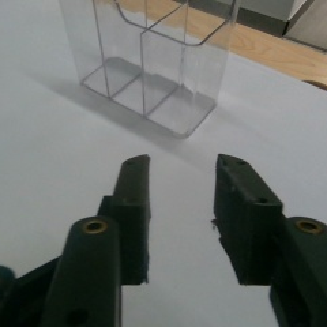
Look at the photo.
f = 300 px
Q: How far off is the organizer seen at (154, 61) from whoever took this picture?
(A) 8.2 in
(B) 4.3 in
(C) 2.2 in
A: (A)
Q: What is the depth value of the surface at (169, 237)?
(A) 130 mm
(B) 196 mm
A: (B)
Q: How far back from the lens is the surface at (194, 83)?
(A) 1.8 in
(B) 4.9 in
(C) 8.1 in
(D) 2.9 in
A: (C)
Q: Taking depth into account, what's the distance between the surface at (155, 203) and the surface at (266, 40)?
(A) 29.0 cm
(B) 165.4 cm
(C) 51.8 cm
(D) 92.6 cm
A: (A)
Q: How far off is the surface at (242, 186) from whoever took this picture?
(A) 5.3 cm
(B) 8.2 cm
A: (B)
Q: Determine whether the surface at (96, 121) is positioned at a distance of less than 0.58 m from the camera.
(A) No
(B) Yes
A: (B)
